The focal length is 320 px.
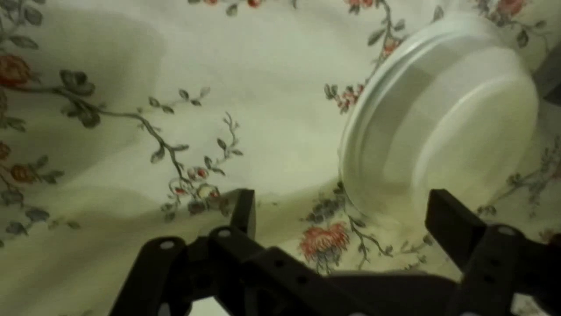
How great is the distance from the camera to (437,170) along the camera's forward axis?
0.169 metres

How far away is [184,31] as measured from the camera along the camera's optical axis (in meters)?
0.126

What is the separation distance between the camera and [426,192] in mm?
176

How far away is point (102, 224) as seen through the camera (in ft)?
0.484

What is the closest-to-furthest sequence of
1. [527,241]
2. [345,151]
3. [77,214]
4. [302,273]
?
[302,273] → [527,241] → [77,214] → [345,151]

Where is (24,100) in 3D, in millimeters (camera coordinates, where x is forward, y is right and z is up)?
(118, -95, 22)

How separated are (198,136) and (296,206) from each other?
0.074 m

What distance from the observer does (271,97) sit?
153mm

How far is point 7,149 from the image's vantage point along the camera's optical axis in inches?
4.82

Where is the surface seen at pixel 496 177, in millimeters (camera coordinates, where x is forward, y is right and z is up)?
(197, 131, -10)

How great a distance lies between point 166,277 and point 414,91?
5.32 inches

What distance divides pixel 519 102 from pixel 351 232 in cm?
12.1

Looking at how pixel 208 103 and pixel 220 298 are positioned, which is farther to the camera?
pixel 208 103

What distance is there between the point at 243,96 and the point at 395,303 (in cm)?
10.4

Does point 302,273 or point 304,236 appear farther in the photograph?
point 304,236

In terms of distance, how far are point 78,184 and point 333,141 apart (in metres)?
0.124

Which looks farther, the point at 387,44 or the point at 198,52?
the point at 387,44

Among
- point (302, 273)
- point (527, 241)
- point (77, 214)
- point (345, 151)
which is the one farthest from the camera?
point (345, 151)

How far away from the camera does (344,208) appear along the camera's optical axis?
20.6 cm

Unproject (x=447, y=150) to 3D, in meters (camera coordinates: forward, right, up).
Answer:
(0.163, 0.083, 0.005)

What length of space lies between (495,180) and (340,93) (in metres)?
0.117

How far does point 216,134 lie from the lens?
0.152 m

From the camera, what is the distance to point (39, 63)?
115mm
